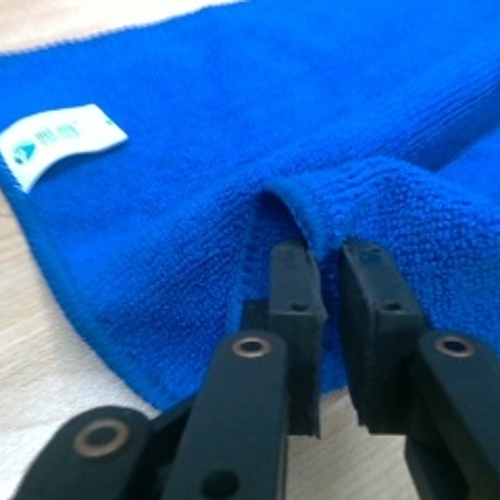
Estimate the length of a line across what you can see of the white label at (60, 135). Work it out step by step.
Physical size ≈ 3.4 cm
Edges: (7, 163), (105, 113)
Size in the image = √((105 − 7)² + (163 − 113)²) = 110 px
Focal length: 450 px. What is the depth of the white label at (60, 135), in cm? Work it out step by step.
Depth = focal length × physical size ÷ size in the image = 450 × 3.4 ÷ 110 = 13.9 cm
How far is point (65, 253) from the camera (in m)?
0.122
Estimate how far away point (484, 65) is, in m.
0.164
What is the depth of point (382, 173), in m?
0.112
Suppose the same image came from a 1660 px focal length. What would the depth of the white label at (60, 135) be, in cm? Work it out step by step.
Depth = focal length × physical size ÷ size in the image = 1660 × 3.4 ÷ 110 = 51.3 cm
